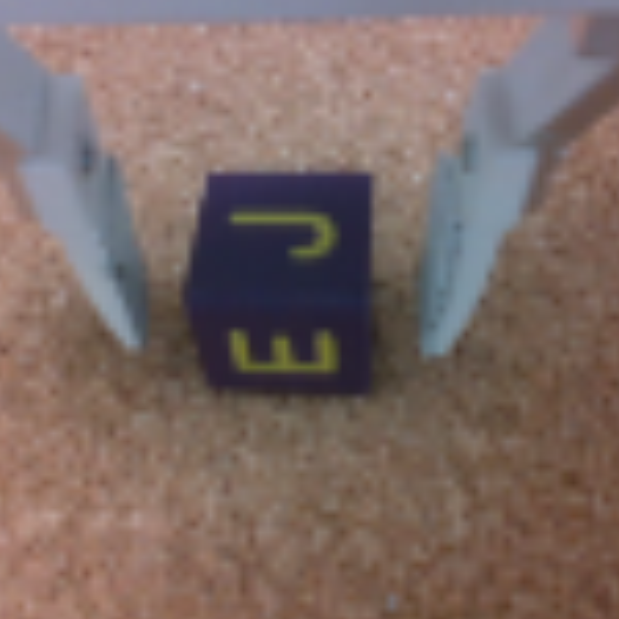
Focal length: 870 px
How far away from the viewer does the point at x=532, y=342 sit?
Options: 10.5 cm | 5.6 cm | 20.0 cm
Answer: 20.0 cm
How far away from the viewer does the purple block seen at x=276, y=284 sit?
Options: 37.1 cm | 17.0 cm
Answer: 17.0 cm
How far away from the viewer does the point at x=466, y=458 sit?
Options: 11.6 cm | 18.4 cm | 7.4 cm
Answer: 18.4 cm
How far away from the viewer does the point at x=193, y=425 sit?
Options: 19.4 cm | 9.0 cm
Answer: 19.4 cm
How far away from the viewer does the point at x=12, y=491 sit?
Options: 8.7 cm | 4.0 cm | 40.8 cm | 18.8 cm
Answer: 18.8 cm
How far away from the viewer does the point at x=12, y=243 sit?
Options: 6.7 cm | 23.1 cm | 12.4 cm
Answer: 23.1 cm
